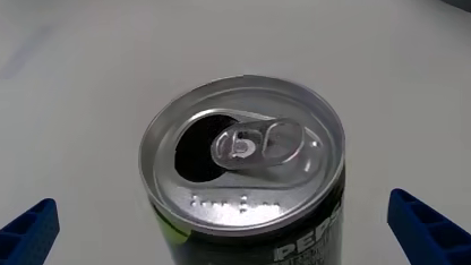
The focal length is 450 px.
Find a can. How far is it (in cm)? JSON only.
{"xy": [248, 199], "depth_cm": 10.0}
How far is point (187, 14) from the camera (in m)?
0.37
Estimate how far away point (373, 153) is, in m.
0.23
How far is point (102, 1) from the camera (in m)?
0.41
